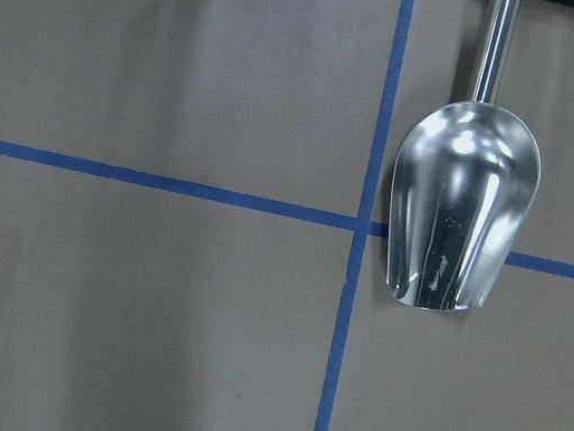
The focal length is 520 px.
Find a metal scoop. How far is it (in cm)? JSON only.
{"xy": [464, 212], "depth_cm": 34.8}
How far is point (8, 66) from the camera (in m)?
0.383
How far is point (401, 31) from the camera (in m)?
0.394
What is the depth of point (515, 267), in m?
0.384
